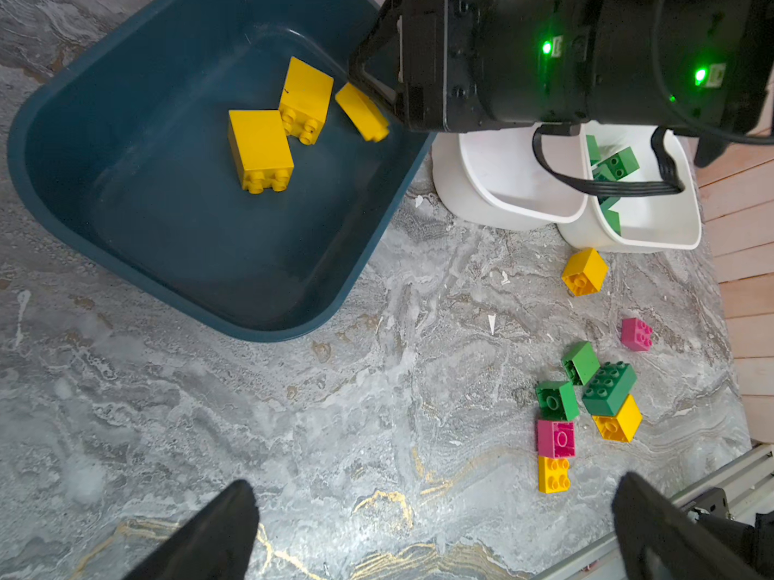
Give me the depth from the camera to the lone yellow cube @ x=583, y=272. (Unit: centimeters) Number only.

40.9

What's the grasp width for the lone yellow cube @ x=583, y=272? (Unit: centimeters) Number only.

5.0

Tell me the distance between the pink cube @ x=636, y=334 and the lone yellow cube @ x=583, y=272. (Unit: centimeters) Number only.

12.6

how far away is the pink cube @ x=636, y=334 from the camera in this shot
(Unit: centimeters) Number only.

46.3

